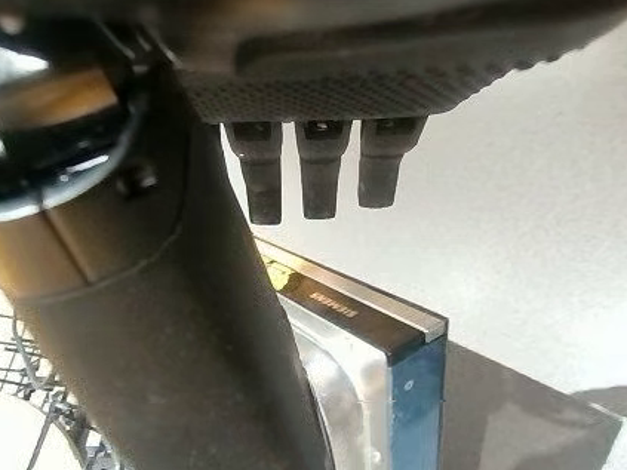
Input: camera to the spot at pixel (x=146, y=404) distance pls
In mm, please.
Output: Looks like 59 mm.
Input: Say the depth of the spot at pixel (x=592, y=420). In mm, please.
Output: That's 598 mm.
Input: From where this photo was taken, how far away is the spot at pixel (x=555, y=337) (mm)?
Output: It's 643 mm away.
Input: How far is the spot at pixel (x=146, y=404) from the spot at pixel (x=215, y=277) (mm)?
Output: That's roughly 21 mm.
Input: How far does the camera sit from the spot at pixel (x=234, y=377) (mm)?
Output: Roughly 63 mm.
Input: Any idea how far the spot at pixel (x=528, y=166) is from the spot at pixel (x=592, y=420) (mm)?
Output: I get 364 mm.
Input: Does the camera see the spot at pixel (x=535, y=237) at a greater distance than the spot at pixel (x=215, y=277)? True or false?
Output: True
Input: The spot at pixel (x=528, y=166) is how far from the camera (mm)?
Output: About 710 mm from the camera.
